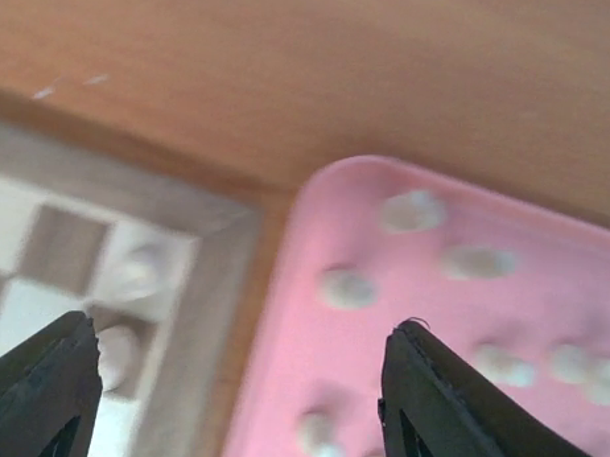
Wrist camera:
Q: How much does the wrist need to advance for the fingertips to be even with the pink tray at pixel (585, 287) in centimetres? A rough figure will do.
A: 12 centimeters
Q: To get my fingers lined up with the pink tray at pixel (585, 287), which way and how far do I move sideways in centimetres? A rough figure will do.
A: right by 16 centimeters
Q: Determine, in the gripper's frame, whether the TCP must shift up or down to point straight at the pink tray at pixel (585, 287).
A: down
